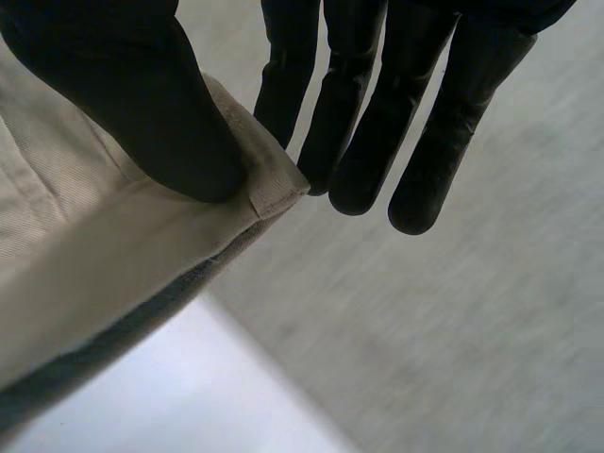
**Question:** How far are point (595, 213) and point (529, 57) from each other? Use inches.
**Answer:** 9.8

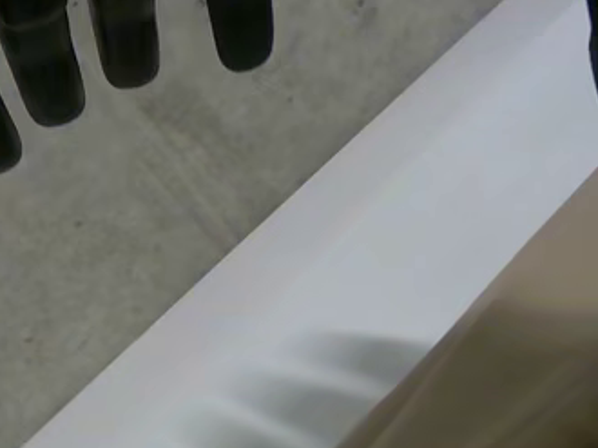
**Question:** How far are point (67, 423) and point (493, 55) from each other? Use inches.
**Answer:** 15.0

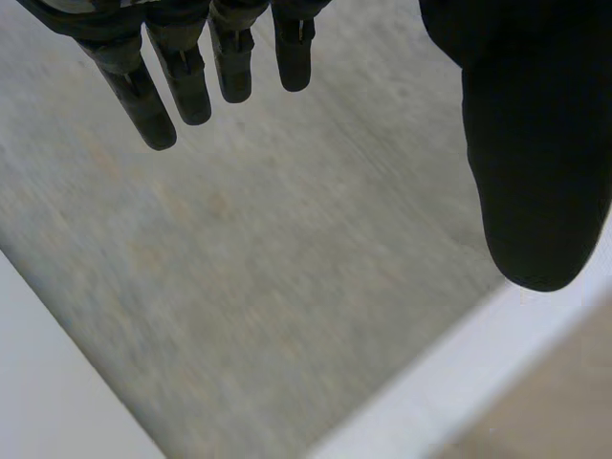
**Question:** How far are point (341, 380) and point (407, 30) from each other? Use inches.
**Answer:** 23.6

